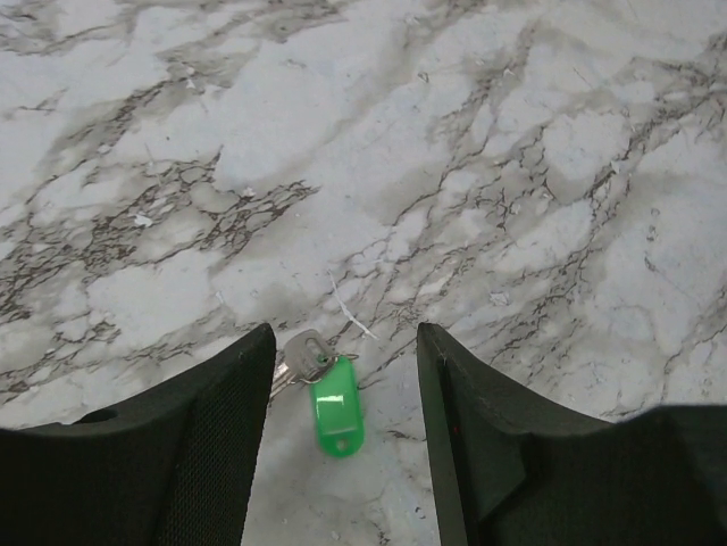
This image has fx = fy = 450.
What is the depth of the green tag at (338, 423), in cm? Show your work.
Actual size ≈ 4.1 cm
Edges: (330, 369), (344, 457)
Size in the image = √((344 - 330)² + (457 - 369)²) = 89 px
Distance = focal length · actual size / size in the image = 450 · 4.1 / 89 = 20.7 cm
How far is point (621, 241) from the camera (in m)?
0.263
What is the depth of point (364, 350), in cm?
22.5
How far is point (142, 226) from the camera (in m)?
0.226
